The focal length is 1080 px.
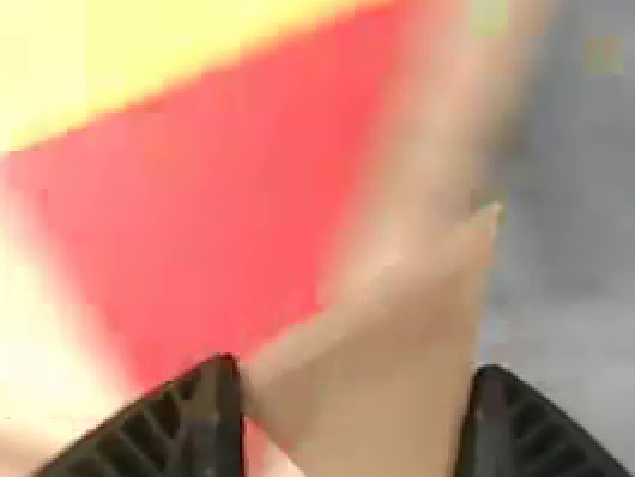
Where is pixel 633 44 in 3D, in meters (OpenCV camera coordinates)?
(0.044, -0.027, 0.148)

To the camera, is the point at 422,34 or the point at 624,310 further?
the point at 624,310

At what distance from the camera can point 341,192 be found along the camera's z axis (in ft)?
0.485

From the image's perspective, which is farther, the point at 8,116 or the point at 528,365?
the point at 528,365

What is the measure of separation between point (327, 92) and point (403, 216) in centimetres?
2.1

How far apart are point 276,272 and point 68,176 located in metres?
0.031

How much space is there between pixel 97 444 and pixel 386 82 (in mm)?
61

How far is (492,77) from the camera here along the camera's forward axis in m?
0.142

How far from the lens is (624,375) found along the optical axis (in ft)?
0.555

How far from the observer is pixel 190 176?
0.147 m

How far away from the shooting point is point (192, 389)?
4.80 inches

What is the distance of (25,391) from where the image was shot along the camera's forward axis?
17.3 centimetres

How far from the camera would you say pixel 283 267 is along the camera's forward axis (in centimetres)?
15.2

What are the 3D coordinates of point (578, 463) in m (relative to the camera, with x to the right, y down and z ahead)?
(0.026, 0.023, 0.109)

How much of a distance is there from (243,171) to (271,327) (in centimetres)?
2.4

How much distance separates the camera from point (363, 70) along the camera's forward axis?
141mm

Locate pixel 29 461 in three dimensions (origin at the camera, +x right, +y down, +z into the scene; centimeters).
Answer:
(-4.7, 3.6, 17.8)

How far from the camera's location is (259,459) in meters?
0.168

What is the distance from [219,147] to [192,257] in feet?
0.055

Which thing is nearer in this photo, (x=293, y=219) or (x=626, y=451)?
(x=293, y=219)
